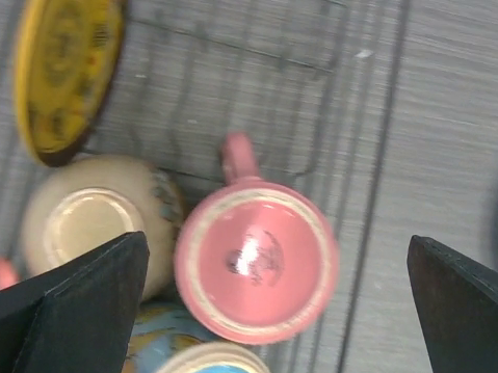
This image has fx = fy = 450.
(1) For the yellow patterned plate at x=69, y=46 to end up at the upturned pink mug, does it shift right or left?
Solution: right
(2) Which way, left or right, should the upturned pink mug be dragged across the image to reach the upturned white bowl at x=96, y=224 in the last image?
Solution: left
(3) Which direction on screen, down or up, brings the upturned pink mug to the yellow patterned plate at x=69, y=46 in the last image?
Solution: up
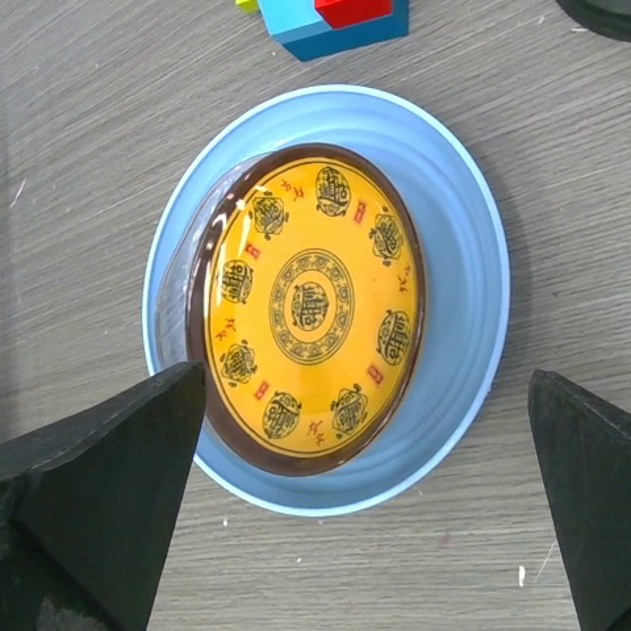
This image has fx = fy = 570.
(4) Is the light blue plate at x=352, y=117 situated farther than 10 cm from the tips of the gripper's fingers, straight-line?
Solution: yes
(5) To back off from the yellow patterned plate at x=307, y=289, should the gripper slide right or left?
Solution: right
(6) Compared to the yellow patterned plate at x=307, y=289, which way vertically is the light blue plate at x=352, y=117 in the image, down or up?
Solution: up
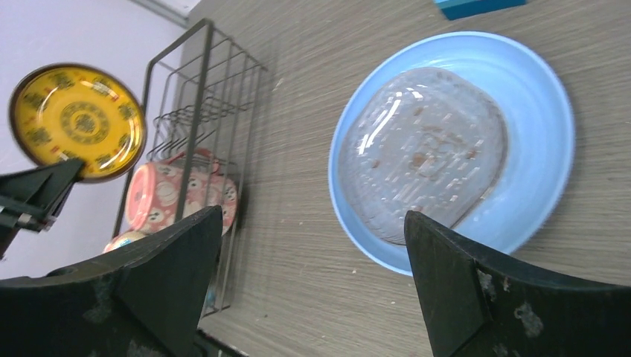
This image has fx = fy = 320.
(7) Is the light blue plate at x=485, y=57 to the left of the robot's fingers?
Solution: no
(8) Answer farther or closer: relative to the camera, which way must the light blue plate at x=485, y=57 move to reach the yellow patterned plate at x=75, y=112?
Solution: farther
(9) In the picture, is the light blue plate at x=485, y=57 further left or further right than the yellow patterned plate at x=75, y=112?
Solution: right
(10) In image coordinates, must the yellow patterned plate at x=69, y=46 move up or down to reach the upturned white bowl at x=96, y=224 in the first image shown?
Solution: down
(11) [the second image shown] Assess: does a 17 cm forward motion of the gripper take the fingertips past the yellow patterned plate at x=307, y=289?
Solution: yes
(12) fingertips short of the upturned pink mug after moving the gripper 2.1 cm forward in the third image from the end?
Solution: yes
